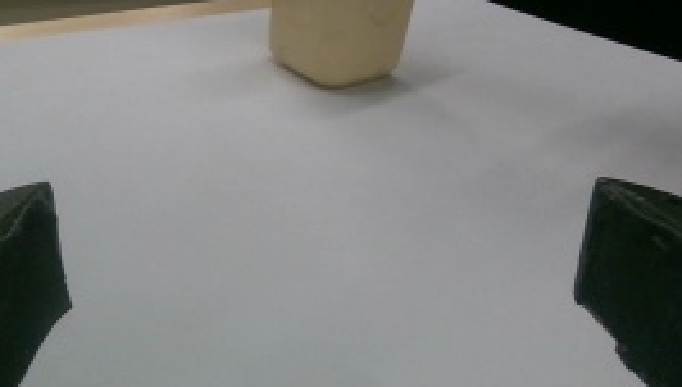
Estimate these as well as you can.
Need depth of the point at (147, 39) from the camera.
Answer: 42.2 cm
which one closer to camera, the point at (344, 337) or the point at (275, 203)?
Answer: the point at (344, 337)
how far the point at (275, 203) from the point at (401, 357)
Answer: 9.9 cm
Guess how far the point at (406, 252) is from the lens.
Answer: 25.9 cm
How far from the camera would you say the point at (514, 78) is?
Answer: 47.0 cm
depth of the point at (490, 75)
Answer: 47.0 cm
